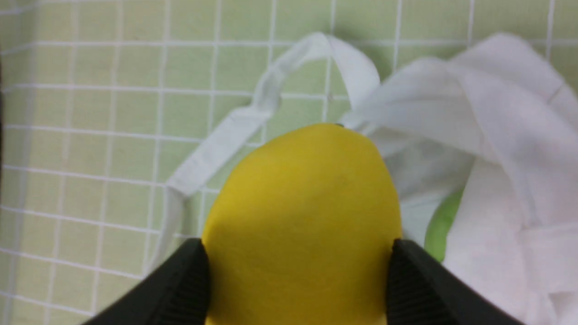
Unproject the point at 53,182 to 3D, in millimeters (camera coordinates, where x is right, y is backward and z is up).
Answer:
(-223, -396, -19)

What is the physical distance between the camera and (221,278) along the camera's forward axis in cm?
10.8

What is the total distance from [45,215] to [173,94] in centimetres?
17.5

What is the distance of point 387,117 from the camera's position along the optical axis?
0.257m

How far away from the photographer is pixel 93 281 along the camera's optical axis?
375mm

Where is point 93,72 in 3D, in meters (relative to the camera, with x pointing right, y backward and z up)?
(-0.182, -0.388, 0.084)

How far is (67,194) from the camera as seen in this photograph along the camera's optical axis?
1.279ft

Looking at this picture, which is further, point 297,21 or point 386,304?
point 297,21

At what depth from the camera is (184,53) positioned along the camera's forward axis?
0.358m

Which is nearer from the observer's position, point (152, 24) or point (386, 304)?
point (386, 304)

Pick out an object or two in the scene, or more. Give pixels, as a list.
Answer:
- glossy green fruit (442, 224)
- white cloth bag (495, 149)

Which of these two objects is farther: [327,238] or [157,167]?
[157,167]

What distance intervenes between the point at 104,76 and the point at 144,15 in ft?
0.220

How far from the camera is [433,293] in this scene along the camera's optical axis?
0.087 metres

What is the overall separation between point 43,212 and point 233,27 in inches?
9.93

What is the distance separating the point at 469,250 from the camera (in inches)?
8.38

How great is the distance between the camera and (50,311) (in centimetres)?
38.7

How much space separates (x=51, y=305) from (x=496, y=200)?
390mm
